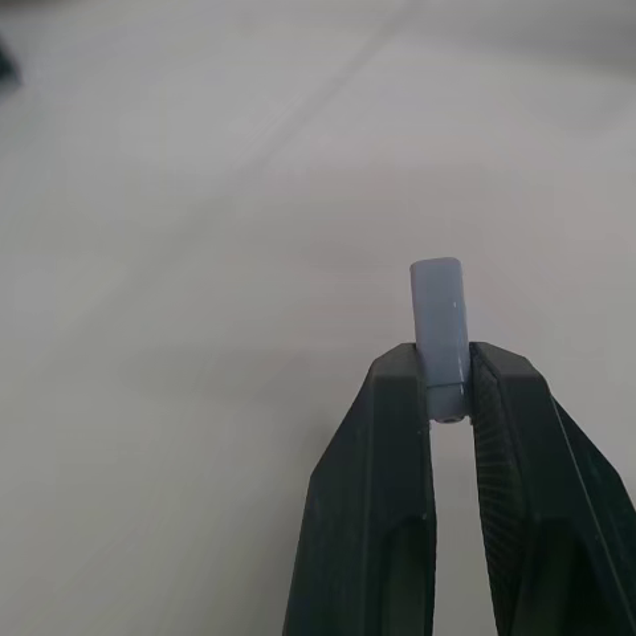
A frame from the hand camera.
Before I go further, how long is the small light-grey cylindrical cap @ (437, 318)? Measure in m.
0.030 metres

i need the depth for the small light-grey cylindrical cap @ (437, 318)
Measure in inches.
3.7 inches

